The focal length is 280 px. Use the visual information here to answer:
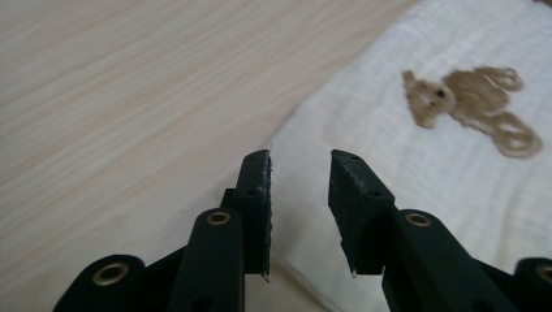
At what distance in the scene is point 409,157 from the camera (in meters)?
0.155

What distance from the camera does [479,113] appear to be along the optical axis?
16.9cm

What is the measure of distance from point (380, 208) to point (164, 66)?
6.63 inches

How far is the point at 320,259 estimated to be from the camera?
13.1 cm

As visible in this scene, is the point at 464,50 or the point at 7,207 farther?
the point at 464,50

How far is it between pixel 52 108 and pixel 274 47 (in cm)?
14.5

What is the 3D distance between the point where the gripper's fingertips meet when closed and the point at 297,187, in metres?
0.035

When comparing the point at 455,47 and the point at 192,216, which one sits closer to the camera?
the point at 192,216

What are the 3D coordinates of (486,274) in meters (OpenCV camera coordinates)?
(0.039, 0.022, 0.052)

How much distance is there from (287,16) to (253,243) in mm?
187

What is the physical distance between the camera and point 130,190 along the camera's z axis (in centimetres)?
14.7

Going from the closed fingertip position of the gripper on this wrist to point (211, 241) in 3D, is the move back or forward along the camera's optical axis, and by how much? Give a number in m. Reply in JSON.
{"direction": "back", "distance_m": 0.051}

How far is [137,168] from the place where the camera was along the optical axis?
15.2 cm

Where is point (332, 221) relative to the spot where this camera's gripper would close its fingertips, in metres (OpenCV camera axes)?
(0.018, 0.025, 0.026)

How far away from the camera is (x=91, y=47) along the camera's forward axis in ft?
0.642

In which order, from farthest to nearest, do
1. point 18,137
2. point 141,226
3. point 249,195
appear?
point 18,137 → point 141,226 → point 249,195

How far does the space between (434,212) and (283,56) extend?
5.18 inches

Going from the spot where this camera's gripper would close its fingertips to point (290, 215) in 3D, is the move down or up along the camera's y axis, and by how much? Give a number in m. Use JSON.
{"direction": "down", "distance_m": 0.022}

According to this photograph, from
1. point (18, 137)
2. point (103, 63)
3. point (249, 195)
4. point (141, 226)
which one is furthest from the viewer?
point (103, 63)

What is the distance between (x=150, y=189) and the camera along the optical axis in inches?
5.79

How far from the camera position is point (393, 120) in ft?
0.548

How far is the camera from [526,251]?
132 mm

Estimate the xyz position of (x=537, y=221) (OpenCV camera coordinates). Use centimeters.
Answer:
(12.9, 3.2, 13.9)

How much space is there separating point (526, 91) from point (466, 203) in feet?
0.313

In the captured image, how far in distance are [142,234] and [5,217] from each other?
70 millimetres

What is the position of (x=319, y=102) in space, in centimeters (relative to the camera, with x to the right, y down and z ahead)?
(2.7, -3.3, 17.3)
